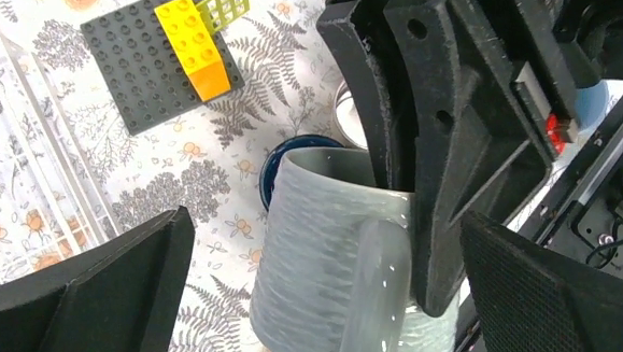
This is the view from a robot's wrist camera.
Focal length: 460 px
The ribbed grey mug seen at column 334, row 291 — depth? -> 18.2 cm.
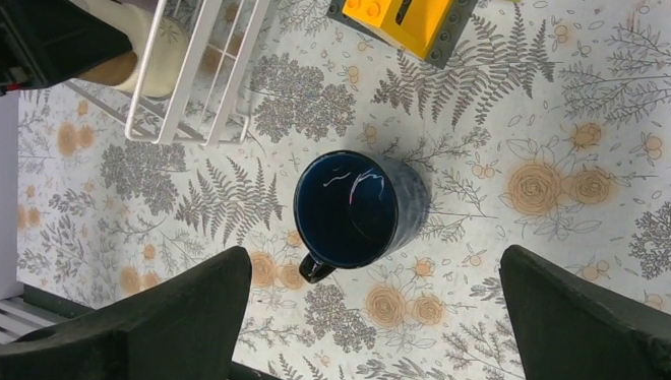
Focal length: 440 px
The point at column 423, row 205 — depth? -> 36.6 cm.
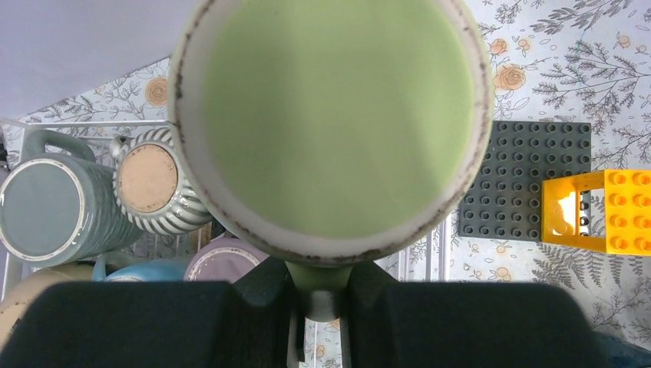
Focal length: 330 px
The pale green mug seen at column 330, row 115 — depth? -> 6.1 cm.
